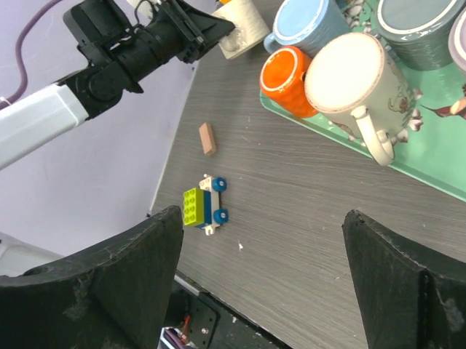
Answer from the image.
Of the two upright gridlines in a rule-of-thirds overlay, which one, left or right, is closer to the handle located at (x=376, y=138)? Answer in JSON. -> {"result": "right"}
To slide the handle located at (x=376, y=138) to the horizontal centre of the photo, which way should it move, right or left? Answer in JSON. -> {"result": "left"}
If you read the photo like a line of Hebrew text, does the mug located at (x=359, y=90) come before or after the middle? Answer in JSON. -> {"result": "before"}
